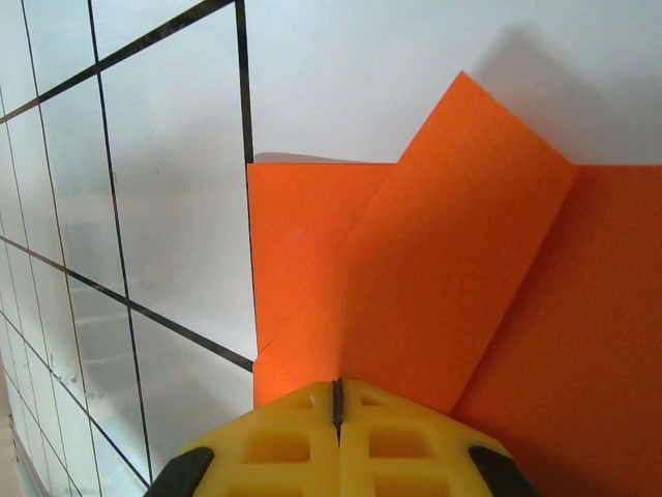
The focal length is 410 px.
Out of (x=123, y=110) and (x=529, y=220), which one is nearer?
(x=529, y=220)

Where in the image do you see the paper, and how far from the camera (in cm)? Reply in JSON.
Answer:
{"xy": [433, 259], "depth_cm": 7.2}

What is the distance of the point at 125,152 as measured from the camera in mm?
159

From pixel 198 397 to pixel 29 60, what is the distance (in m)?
0.219

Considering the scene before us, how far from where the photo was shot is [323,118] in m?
0.086

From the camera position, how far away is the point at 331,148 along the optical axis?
0.086 meters

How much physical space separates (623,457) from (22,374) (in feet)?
1.870

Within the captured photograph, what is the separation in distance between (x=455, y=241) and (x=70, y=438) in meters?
0.376

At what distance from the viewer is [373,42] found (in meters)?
0.075

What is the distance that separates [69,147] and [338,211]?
186 mm

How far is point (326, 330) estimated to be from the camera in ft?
0.304

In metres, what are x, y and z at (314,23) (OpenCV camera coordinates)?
(-0.003, -0.047, 0.083)

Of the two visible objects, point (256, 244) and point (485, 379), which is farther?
point (256, 244)

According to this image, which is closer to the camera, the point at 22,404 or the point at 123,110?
the point at 123,110

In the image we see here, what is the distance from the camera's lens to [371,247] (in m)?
0.080

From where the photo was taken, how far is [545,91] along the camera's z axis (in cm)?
5.7

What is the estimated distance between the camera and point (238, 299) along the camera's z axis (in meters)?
0.120

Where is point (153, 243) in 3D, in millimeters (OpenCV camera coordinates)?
(-67, -3, 154)
